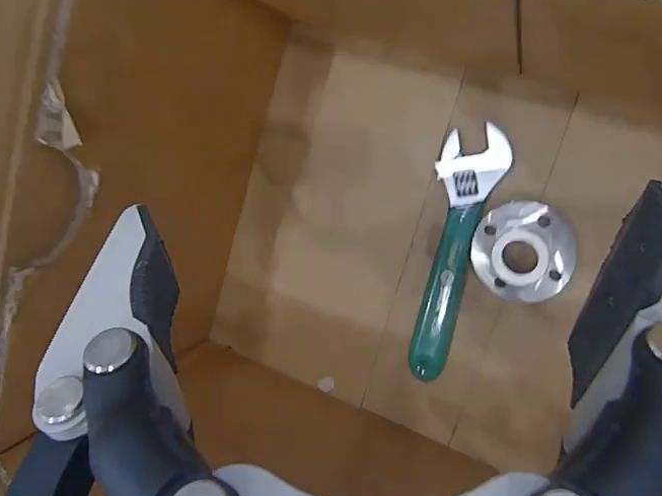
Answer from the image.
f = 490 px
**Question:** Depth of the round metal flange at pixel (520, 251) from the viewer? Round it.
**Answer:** Its depth is about 26 centimetres.

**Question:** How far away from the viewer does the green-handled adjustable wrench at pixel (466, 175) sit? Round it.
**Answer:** It's about 27 centimetres away.

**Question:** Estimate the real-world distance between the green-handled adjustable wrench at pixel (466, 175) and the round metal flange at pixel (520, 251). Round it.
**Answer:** It comes to 5 centimetres.

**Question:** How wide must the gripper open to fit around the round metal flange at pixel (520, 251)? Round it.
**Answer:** About 6 centimetres.

